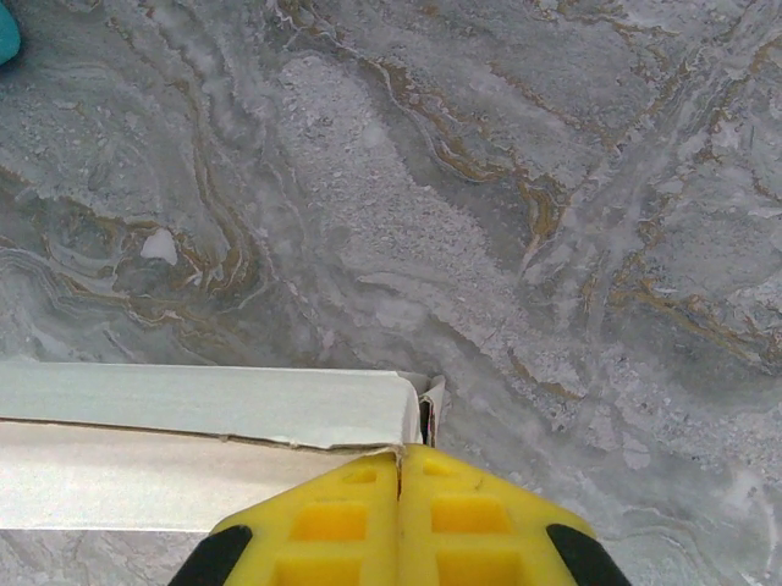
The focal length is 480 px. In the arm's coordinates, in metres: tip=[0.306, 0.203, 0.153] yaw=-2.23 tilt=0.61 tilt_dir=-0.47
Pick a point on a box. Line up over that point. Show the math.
Box: pixel (113, 446)
Going straight down, the gripper lands at: (435, 411)
Error right in the picture ≈ -0.064 m
Error up in the picture ≈ 0.005 m (measured in the arm's xy plane; from this camera angle, the point appears below the landing spot)
Picture right, in the arm's axes = (cos(yaw), sin(yaw)) = (cos(-2.23), sin(-2.23)) = (-0.612, -0.790)
Picture up, in the arm's axes = (-sin(yaw), cos(yaw)) = (0.790, -0.612)
Move = error right * picture right + error up * picture up = -0.064 * (-0.612, -0.790) + 0.005 * (0.790, -0.612) = (0.043, 0.048) m
Target = tip + move = (0.306, 0.203) + (0.043, 0.048) = (0.349, 0.251) m
Distance to move = sqrt(0.043^2 + 0.048^2) = 0.064 m
Lined up before moving (within 0.02 m)? 0.064 >= 0.02, so no
